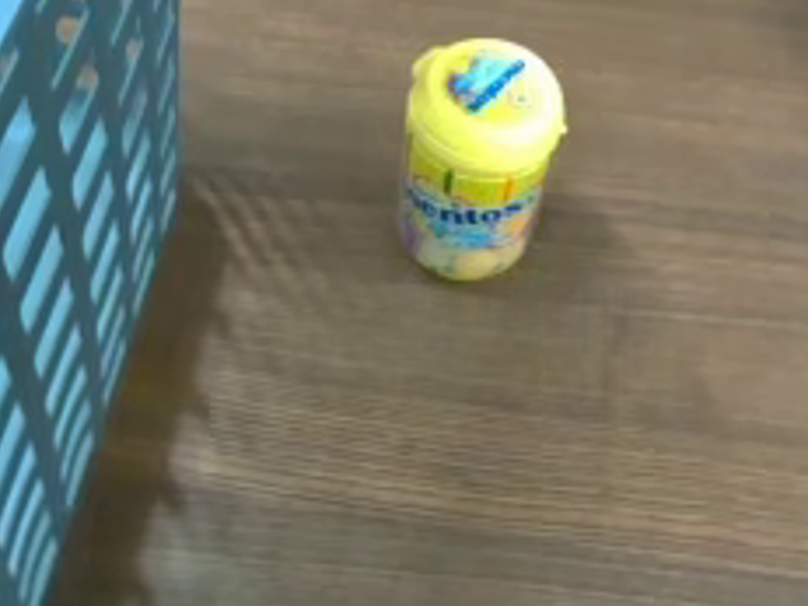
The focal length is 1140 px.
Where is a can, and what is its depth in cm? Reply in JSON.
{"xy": [484, 124], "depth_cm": 40.1}
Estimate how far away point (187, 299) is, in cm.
45.8
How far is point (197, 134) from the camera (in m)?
0.510
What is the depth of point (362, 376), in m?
0.445
